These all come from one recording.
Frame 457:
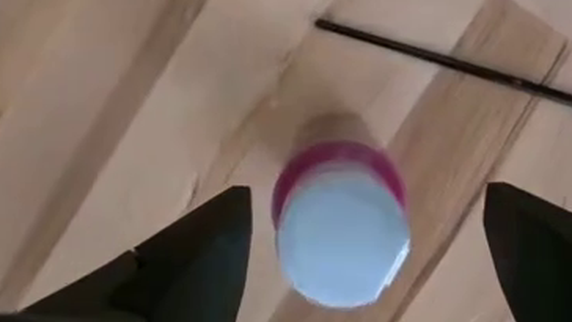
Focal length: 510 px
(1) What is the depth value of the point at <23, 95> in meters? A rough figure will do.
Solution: About 0.20 m
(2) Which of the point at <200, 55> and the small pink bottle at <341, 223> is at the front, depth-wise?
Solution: The small pink bottle at <341, 223>
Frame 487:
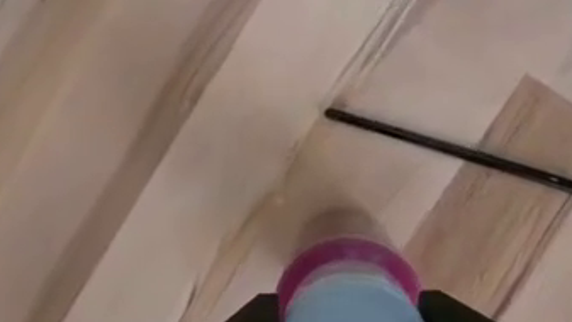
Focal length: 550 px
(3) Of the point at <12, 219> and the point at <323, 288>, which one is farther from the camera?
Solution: The point at <12, 219>
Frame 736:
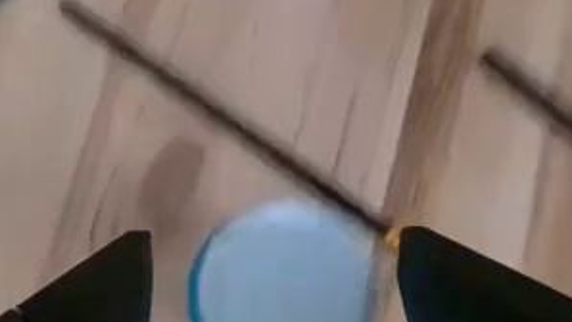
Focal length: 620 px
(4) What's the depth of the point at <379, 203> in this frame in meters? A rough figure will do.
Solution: About 0.20 m
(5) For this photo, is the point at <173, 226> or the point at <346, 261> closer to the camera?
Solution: The point at <346, 261>
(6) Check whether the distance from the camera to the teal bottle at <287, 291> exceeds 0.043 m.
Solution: Yes
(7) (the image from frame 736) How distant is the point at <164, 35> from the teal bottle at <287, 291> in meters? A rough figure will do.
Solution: About 0.13 m
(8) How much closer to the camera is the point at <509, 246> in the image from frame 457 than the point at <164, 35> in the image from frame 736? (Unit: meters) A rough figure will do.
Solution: 0.11 m
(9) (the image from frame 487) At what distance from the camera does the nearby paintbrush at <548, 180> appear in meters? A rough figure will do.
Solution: About 0.19 m
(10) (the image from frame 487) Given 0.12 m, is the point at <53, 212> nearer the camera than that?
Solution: No
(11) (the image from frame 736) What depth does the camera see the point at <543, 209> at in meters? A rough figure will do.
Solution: About 0.20 m
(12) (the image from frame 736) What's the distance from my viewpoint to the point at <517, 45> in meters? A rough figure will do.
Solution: About 0.21 m
